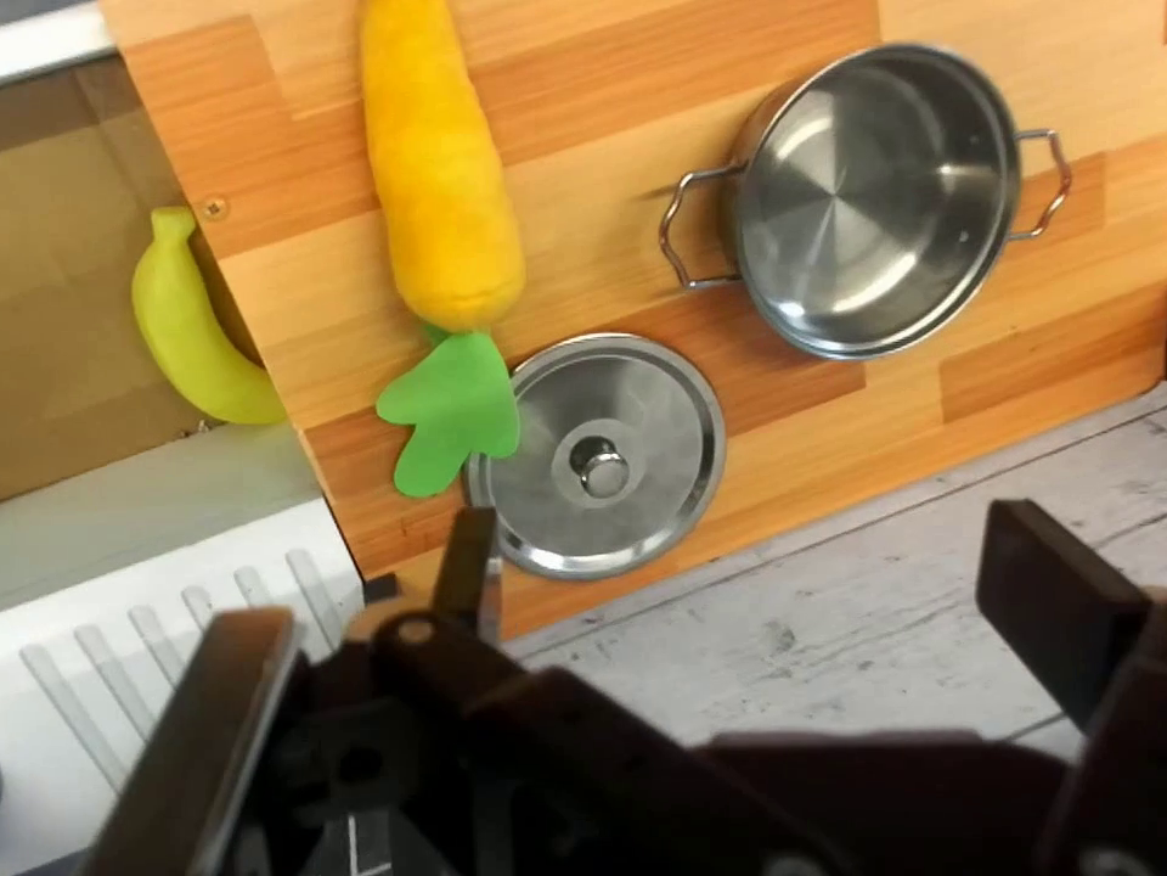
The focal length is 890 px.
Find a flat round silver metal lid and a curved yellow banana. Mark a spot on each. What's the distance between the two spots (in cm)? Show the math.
Flat round silver metal lid: pixel (610, 427), depth: about 32.0 cm
Curved yellow banana: pixel (203, 336), depth: about 35.1 cm
Offset across the image: about 16.4 cm
Depth offset = 35.1 - 32.0 = 3.1 cm
Total distance = sqrt(offset across the image^2 + depth offset^2) = sqrt(16.4^2 + 3.1^2) = 16.7 cm
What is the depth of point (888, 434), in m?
0.354
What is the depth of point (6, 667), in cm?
30.4
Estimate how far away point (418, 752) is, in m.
0.116
